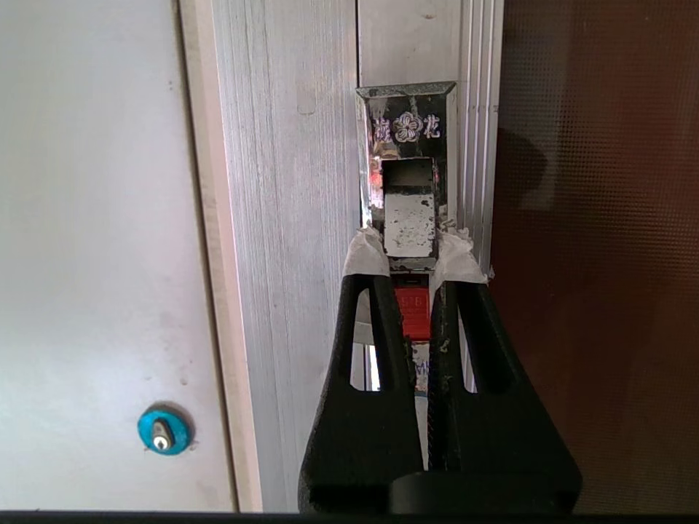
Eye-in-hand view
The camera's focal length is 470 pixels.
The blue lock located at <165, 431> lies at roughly 41.5 centimeters from the camera.
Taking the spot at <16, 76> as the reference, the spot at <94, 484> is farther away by 7.8 centimeters.
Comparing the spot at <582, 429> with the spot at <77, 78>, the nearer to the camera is the spot at <582, 429>.
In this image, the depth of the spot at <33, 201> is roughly 38.5 centimeters.
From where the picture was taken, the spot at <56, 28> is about 35.4 centimeters away.
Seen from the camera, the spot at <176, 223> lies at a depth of 37.9 centimeters.
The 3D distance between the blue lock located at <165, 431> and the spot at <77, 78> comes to 29.5 centimeters.
